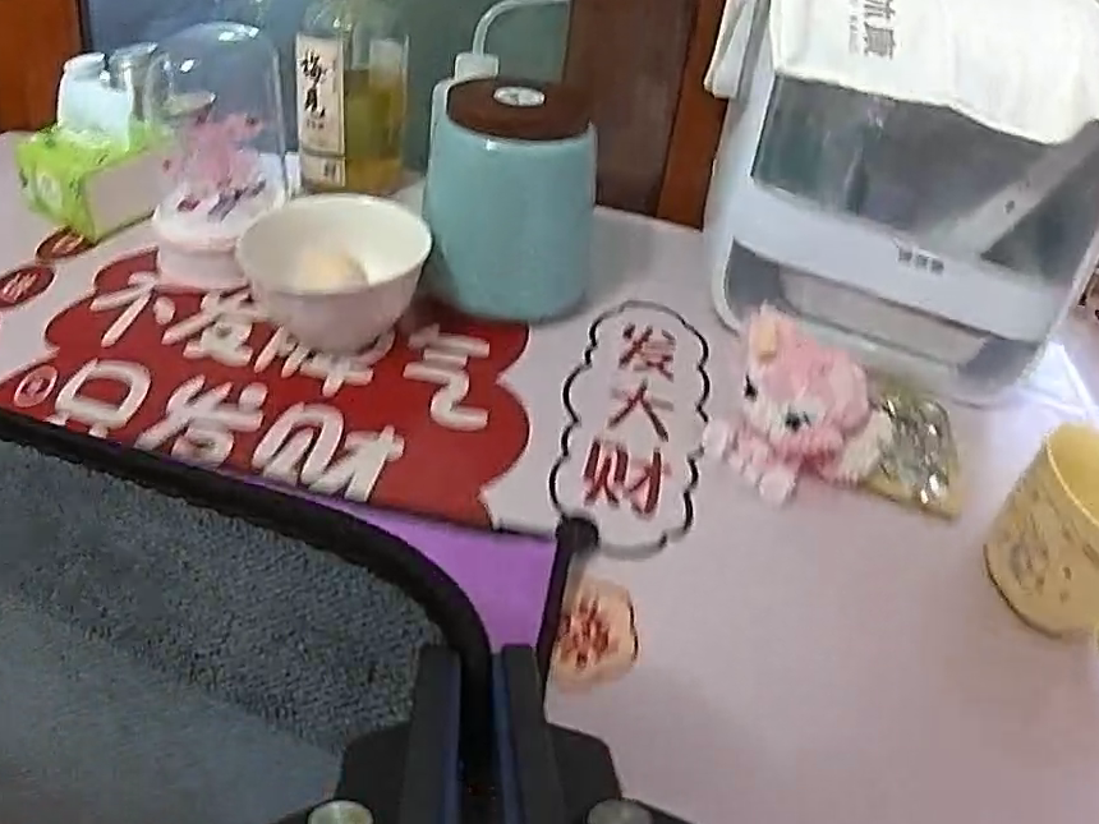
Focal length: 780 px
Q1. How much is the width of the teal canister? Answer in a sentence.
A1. The teal canister measures 10.2cm across.

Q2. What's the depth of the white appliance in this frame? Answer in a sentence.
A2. The distance from the camera to the white appliance is 40.1cm.

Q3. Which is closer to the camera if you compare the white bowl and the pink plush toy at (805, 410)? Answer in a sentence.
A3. Of the two, the white bowl and the pink plush toy at (805, 410), the one nearest the camera is the pink plush toy.

